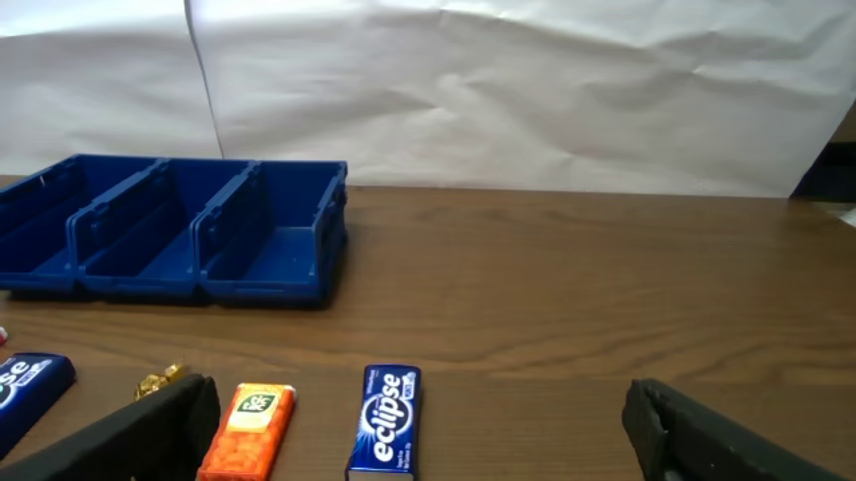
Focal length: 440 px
Should the orange candy seen at column 248, row 438 go left or right if it is to be horizontally centred in this photo?
[1] right
[2] left
1
Locate the blue pack seen at column 388, row 429 first; is the orange candy seen at column 248, row 438 on its left or right side in the image?
[1] left
[2] right
1
Which vertical image direction should the gripper follow to keep its distance from the blue pack seen at column 388, row 429?
[1] up
[2] down
1
